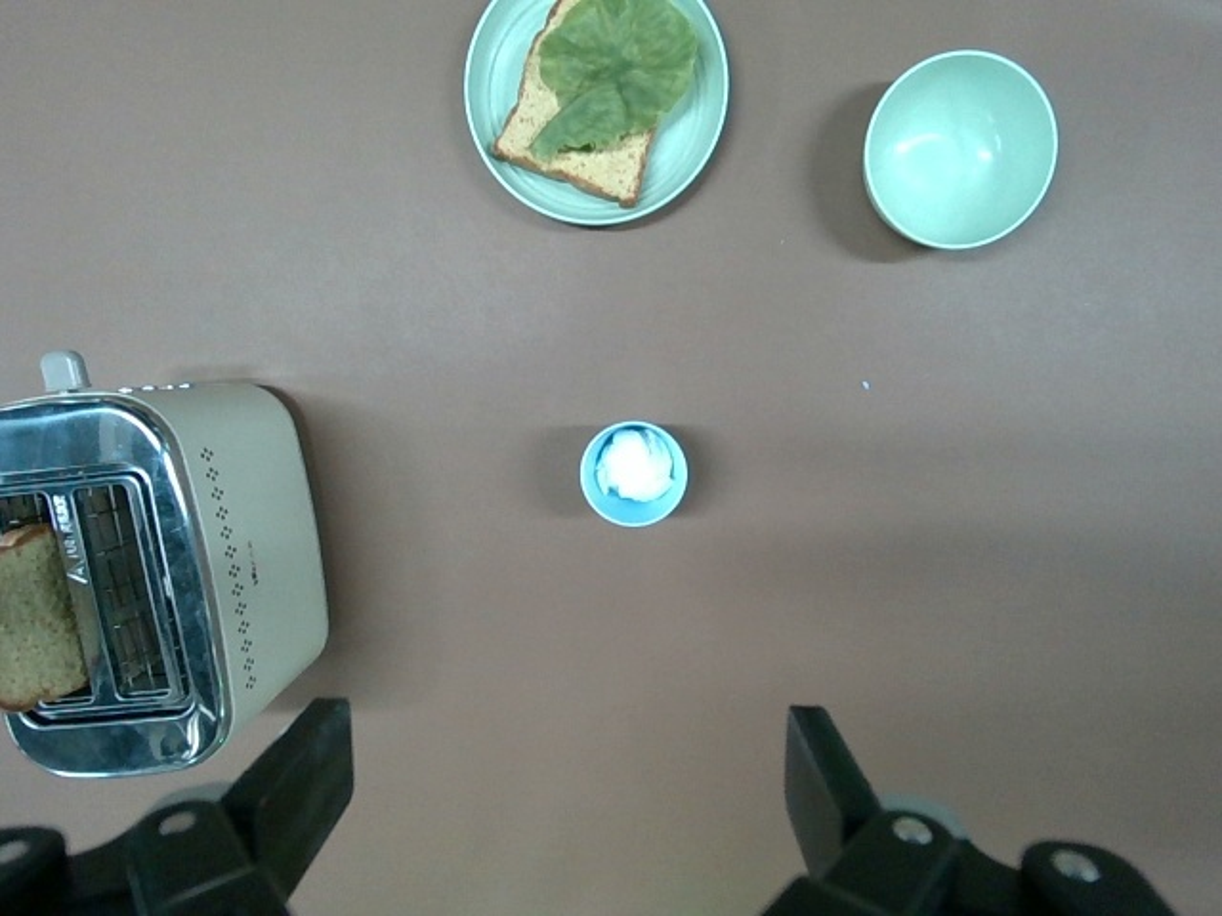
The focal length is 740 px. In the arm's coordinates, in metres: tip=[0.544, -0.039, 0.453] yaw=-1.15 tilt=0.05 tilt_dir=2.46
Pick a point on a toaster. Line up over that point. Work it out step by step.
Toaster: at (172, 487)
Going straight down, the gripper lands at: (627, 484)
Offset right in the picture ≈ -0.278 m
Offset up in the picture ≈ 0.023 m
Picture right, in the arm's axes = (cos(yaw), sin(yaw)) = (cos(-1.15), sin(-1.15)) = (0.408, -0.913)
Picture up, in the arm's axes = (-sin(yaw), cos(yaw)) = (0.913, 0.408)
Move = offset right * picture right + offset up * picture up = -0.278 * (0.408, -0.913) + 0.023 * (0.913, 0.408) = (-0.092, 0.263) m
Target = tip + move = (0.544, -0.039) + (-0.092, 0.263) = (0.452, 0.224) m
Length of the move = sqrt((-0.092)^2 + 0.263^2) = 0.279 m
Lined up to begin with (within 0.02 m)? 0.279 >= 0.02, so no
